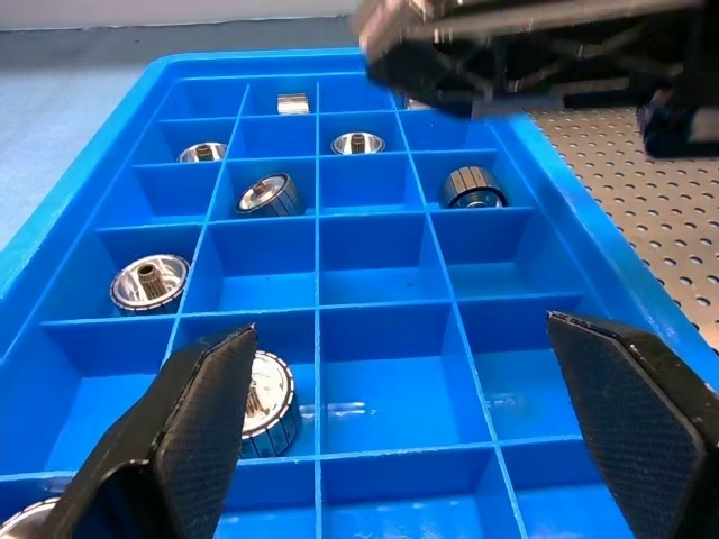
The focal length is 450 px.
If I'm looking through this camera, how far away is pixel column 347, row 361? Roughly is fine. Roughly 19 cm from the viewpoint.
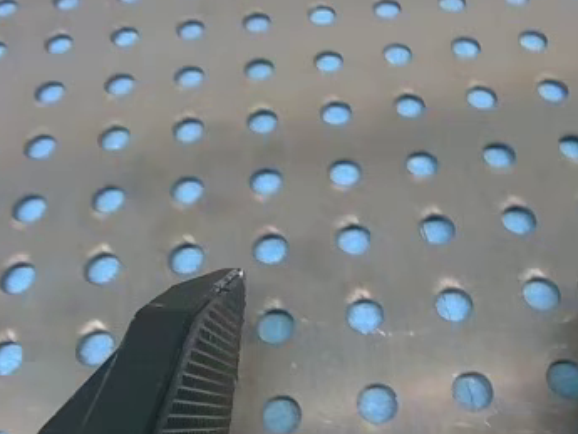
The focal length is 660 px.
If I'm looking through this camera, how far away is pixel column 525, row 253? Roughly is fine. Roughly 12 cm from the viewpoint.
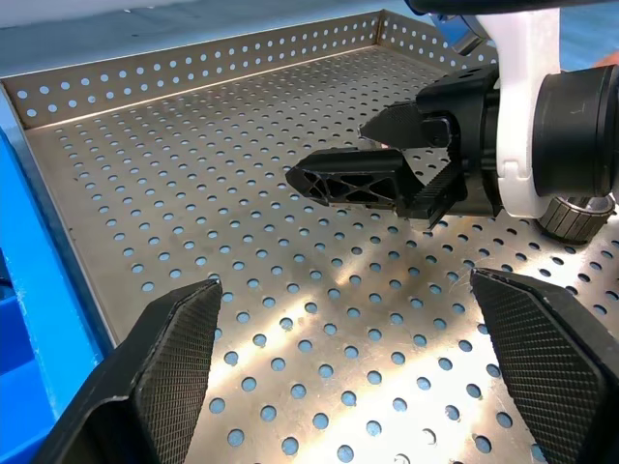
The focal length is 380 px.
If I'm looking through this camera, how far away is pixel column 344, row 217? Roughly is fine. Roughly 25 cm from the viewpoint.
